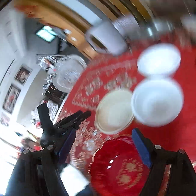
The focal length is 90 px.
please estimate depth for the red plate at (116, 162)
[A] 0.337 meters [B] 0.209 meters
[B]

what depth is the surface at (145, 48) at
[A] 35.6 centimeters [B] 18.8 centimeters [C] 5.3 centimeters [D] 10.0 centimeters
[A]

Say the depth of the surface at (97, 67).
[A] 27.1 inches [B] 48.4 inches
[A]

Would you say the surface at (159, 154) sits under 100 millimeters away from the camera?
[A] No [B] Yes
[B]

